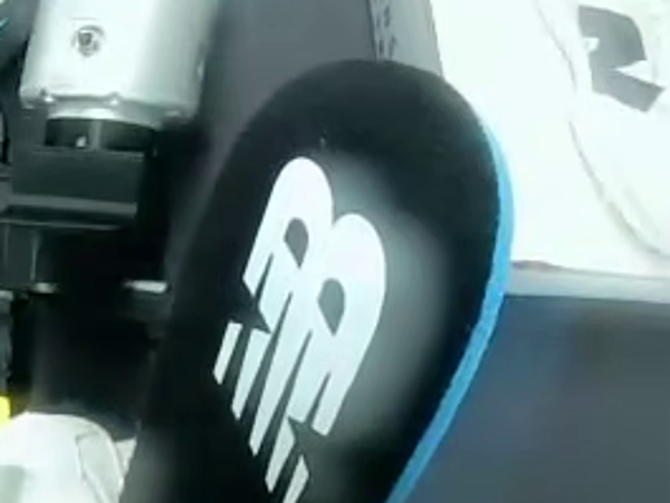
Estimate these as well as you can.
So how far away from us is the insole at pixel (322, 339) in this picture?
4 in from the camera.
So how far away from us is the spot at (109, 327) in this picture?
12 in from the camera.
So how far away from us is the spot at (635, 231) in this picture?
15 in from the camera.
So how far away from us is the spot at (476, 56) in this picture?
16 in from the camera.
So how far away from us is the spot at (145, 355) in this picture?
12 in from the camera.
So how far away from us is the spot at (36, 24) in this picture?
9 in from the camera.
